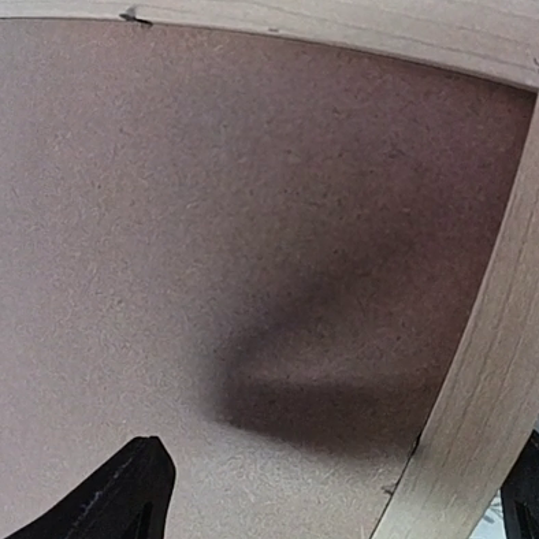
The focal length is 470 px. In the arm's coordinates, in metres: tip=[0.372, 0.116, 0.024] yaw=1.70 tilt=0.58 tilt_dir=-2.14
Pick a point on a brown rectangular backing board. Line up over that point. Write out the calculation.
Brown rectangular backing board: pixel (211, 241)
Spot straight below the gripper: (343, 450)
Gap right in the picture ≈ -0.032 m
Gap up in the picture ≈ 0.048 m
Picture right, in the arm's axes = (cos(yaw), sin(yaw)) = (cos(1.70), sin(1.70)) = (-0.129, 0.992)
Picture up, in the arm's axes = (-sin(yaw), cos(yaw)) = (-0.992, -0.129)
Move = gap right × picture right + gap up × picture up = -0.032 × (-0.129, 0.992) + 0.048 × (-0.992, -0.129) = (-0.043, -0.038) m
Goal = tip + move = (0.372, 0.116) + (-0.043, -0.038) = (0.329, 0.078) m
Distance to move = √((-0.043)² + (-0.038)²) = 0.057 m
Already lined up (within 0.02 m)? 0.057 ≥ 0.02, so no
